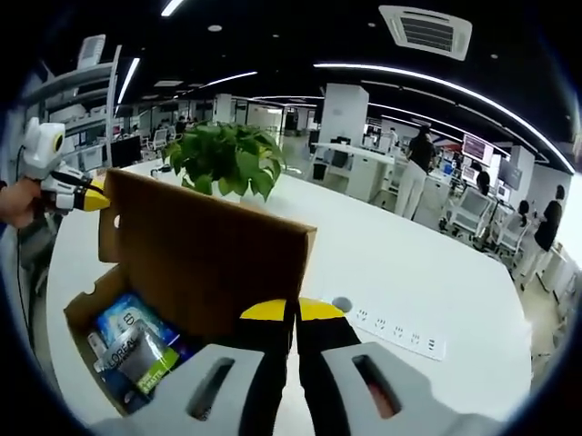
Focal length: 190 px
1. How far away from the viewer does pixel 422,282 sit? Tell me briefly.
Approximately 0.387 m.
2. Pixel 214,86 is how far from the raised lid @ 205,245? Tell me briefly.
approx 6.897 m
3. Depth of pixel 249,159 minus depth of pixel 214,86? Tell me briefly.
Estimated -4.469 m.
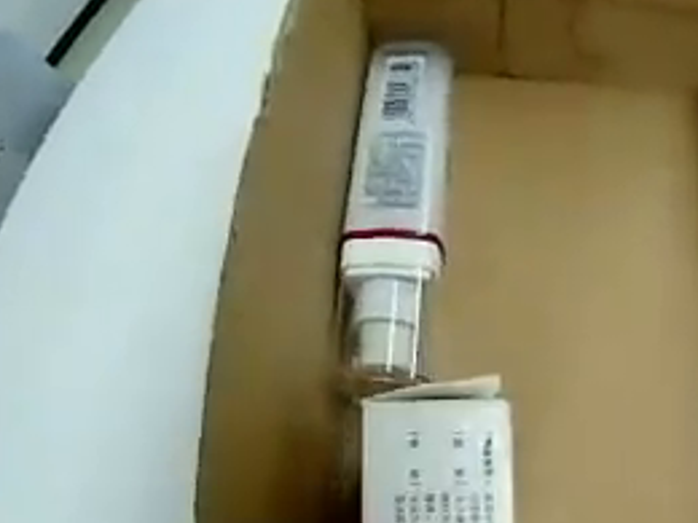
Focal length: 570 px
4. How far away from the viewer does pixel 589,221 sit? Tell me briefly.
Approximately 0.176 m.
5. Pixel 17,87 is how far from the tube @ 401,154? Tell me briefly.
approx 0.216 m
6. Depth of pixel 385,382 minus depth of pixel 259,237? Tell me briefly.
Estimated 0.046 m.
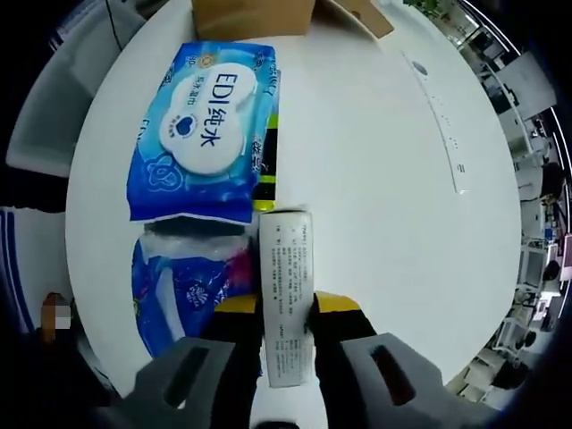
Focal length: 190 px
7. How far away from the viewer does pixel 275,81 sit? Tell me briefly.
Approximately 0.131 m.
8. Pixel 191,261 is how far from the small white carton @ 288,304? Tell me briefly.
approx 0.061 m
